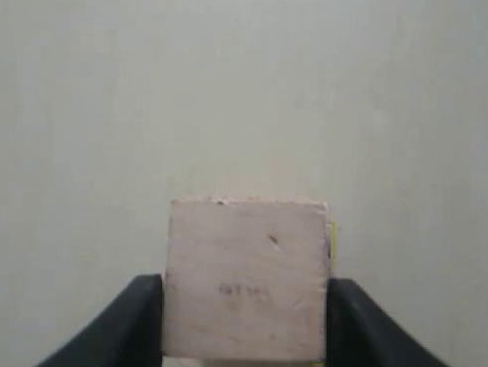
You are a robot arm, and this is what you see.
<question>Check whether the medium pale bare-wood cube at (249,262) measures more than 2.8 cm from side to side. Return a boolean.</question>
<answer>True</answer>
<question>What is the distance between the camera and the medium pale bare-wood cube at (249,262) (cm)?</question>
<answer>12.3</answer>
